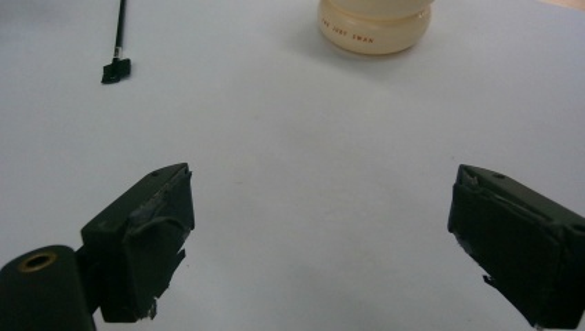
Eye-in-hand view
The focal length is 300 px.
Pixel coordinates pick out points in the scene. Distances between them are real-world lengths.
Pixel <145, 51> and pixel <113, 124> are 0.094 metres apart.
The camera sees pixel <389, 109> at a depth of 0.229 metres.
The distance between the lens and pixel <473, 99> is 0.233 metres.
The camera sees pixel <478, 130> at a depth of 0.215 metres.
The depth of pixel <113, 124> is 0.230 metres.
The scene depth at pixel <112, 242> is 0.061 metres.
